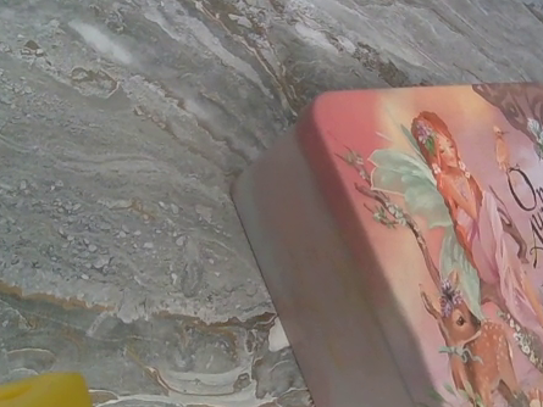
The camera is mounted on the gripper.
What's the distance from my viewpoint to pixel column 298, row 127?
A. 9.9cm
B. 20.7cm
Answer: B
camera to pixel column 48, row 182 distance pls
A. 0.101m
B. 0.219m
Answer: B
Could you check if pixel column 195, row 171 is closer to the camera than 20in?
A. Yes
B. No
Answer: A
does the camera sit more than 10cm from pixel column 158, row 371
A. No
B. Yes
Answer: B
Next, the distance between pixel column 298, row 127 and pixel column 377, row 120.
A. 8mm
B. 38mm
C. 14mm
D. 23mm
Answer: B
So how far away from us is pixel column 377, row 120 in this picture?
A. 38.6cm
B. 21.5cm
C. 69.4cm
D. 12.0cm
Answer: B
